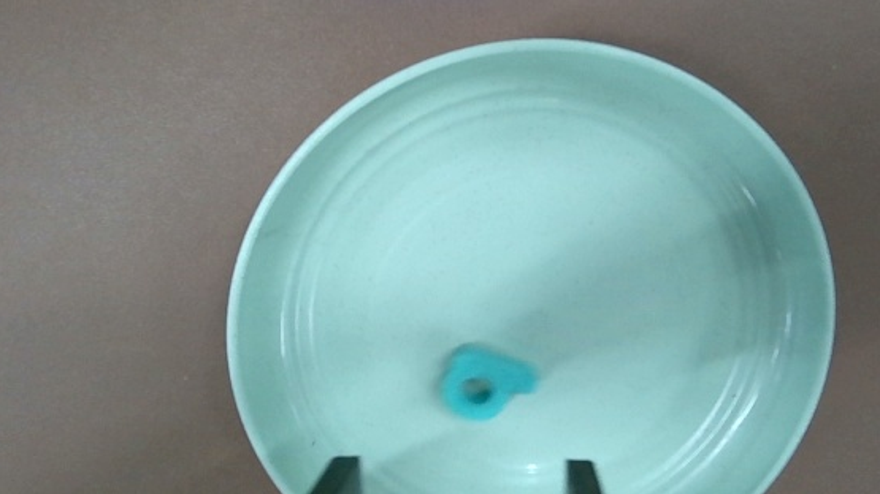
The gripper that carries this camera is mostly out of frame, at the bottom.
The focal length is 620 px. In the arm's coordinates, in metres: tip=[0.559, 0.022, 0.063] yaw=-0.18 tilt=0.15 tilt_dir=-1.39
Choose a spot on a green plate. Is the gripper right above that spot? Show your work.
Green plate: pixel (725, 203)
Where the gripper would land: (466, 395)
Offset right in the image ≈ 0.089 m
Offset up in the image ≈ 0.068 m
Image right, in the arm's axes = (cos(yaw), sin(yaw)) = (cos(-0.18), sin(-0.18)) = (0.984, -0.179)
Image up, in the arm's axes = (-sin(yaw), cos(yaw)) = (0.179, 0.984)
Move = offset right × image right + offset up × image up = 0.089 × (0.984, -0.179) + 0.068 × (0.179, 0.984) = (0.100, 0.051) m
Goal = tip + move = (0.559, 0.022) + (0.100, 0.051) = (0.659, 0.073) m
Distance to move = √(0.100² + 0.051²) = 0.112 m
Lined up (within 0.02 m)? 0.112 ≥ 0.02, so no
